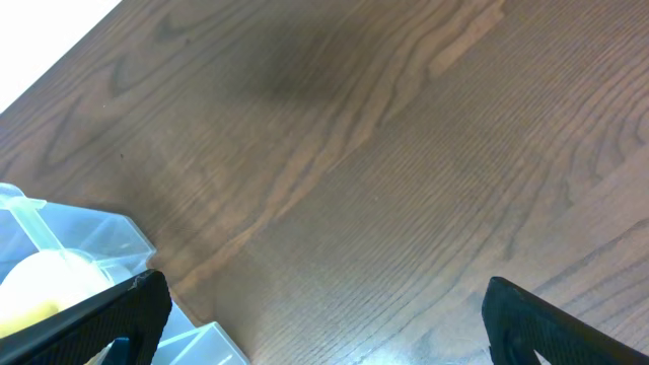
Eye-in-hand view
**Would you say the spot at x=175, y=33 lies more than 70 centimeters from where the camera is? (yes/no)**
no

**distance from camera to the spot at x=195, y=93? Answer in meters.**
0.385 meters

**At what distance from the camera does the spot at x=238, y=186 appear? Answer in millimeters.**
363 millimeters

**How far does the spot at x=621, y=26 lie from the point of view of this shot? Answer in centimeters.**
32.1 centimeters

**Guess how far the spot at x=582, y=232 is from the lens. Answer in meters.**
0.304 meters

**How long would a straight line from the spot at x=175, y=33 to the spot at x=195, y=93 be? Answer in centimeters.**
8.4 centimeters

